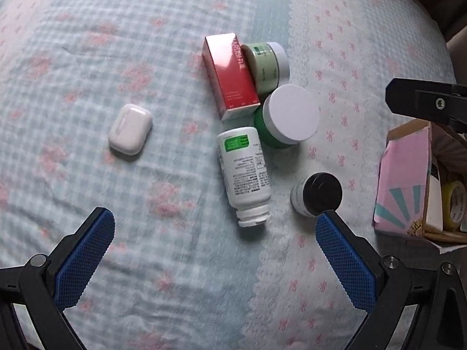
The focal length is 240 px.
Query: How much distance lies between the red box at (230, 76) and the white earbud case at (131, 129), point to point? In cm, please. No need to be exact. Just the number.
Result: 14
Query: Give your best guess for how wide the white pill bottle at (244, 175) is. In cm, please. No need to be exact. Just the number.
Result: 5
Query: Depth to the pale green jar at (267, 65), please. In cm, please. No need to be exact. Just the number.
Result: 27
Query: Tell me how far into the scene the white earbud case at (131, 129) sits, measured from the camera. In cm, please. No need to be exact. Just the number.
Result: 28
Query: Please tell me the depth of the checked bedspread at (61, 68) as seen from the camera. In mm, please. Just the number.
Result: 300
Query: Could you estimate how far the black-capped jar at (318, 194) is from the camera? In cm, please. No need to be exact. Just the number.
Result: 27
